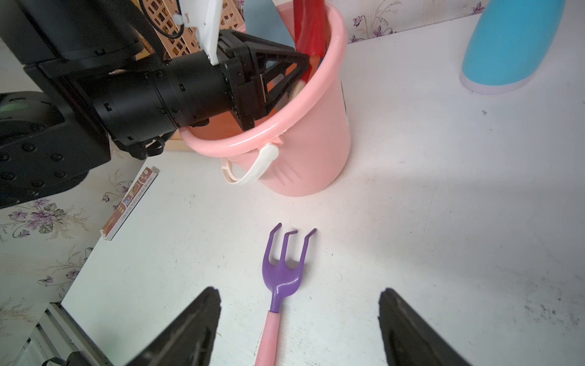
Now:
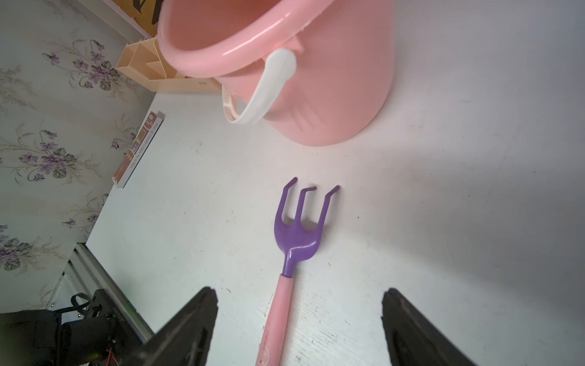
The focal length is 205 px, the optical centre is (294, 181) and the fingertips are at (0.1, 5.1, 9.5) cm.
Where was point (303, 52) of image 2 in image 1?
[283, 143]
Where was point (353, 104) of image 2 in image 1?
[321, 166]
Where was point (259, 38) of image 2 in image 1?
[255, 138]
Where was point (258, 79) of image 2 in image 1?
[253, 160]
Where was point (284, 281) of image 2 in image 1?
[272, 317]
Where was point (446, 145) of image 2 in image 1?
[392, 194]
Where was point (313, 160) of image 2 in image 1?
[294, 208]
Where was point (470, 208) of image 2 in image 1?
[413, 241]
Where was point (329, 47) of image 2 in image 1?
[300, 136]
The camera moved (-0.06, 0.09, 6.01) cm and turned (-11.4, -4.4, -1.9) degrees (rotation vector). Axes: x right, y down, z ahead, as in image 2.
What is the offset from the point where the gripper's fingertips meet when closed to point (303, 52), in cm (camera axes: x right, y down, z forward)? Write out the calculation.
Same point in image 1: (283, 143)
Lens distortion: small, but non-square pixels can throw off triangulation
Depth: about 14.0 cm
Right of the camera: about 0.6 cm
Down from the camera: about -8.2 cm
Offset = (right, down, depth) - fingertips = (0.6, -8.2, 14.0) - (0.1, 5.1, 9.5) = (0.5, -13.3, 4.5) cm
If I closed now, would that point be between the fingertips? no
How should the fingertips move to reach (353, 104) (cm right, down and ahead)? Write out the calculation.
Same point in image 1: (321, 166)
Lens distortion: small, but non-square pixels can throw off triangulation
Depth: about 21.5 cm
Right of the camera: about 6.2 cm
Down from the camera: about -7.6 cm
Offset = (right, down, depth) - fingertips = (6.2, -7.6, 21.5) - (0.1, 5.1, 9.5) = (6.1, -12.7, 12.0) cm
If I closed now, would that point be between the fingertips? no
